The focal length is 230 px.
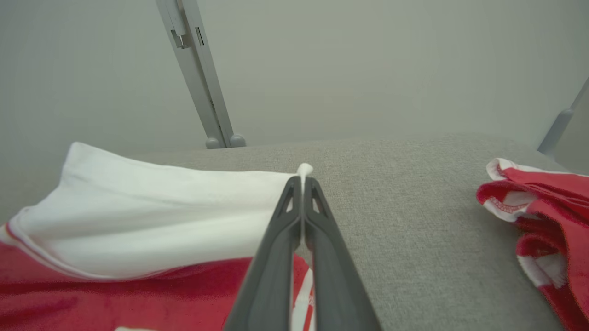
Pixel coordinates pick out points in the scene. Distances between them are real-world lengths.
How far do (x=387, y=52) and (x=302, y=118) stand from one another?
247 millimetres

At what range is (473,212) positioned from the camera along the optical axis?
0.198 m

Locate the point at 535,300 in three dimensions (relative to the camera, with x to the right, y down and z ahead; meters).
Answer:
(0.155, 0.088, 0.137)

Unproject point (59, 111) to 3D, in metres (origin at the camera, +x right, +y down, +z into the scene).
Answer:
(-0.617, -0.139, 0.570)

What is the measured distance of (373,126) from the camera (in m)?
0.614

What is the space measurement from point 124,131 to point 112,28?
0.844ft

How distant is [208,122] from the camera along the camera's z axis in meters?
0.606

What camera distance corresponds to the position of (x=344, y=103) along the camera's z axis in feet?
1.889

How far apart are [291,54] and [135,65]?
14.33 inches

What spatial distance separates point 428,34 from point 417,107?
0.170 metres

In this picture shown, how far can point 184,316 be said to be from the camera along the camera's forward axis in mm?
139

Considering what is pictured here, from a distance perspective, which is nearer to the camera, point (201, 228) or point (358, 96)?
point (201, 228)

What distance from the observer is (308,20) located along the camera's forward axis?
0.470 metres

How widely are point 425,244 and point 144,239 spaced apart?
0.618ft

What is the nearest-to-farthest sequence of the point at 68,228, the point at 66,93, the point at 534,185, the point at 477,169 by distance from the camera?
1. the point at 68,228
2. the point at 534,185
3. the point at 477,169
4. the point at 66,93

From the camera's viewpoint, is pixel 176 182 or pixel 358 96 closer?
pixel 176 182

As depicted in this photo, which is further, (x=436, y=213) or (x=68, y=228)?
(x=436, y=213)

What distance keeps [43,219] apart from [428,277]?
22.6 cm

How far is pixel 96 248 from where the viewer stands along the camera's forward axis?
109 millimetres

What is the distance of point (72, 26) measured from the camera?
0.461 metres

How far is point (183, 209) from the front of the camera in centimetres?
11.1

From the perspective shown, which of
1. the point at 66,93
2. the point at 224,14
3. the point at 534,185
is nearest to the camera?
the point at 534,185

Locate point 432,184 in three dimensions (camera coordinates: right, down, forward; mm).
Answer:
(141, 20, 230)
